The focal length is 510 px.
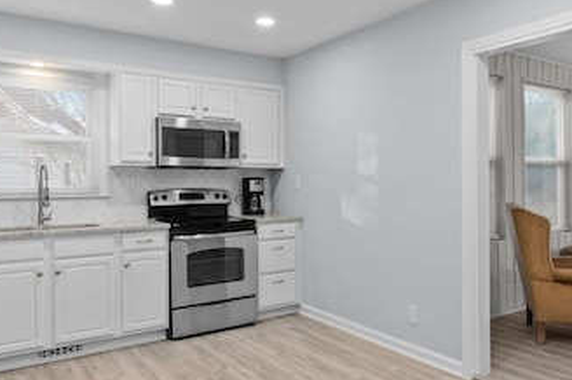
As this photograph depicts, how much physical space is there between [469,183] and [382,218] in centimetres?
91

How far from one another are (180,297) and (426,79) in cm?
260

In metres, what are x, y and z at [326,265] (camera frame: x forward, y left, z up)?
(4.67, -0.39, -0.68)

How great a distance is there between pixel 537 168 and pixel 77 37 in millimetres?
4536

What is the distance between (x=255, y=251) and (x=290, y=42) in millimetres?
1942

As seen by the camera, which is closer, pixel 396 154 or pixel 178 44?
pixel 396 154

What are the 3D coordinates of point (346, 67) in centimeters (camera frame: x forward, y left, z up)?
(440, -53, 107)

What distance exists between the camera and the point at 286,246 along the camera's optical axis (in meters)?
4.93

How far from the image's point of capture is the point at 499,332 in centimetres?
426

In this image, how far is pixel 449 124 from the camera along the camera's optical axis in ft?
11.2

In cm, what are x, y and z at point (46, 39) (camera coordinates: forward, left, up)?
(415, 188, 120)

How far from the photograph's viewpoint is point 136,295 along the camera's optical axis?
4.14 meters

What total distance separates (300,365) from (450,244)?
1.34m

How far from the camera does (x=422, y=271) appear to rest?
12.0ft

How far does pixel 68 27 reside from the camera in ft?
13.9

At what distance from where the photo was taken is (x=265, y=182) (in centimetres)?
542

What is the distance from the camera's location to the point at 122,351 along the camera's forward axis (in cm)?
408

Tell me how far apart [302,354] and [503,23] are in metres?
2.67

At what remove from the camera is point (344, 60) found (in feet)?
14.5

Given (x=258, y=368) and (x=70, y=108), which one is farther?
(x=70, y=108)
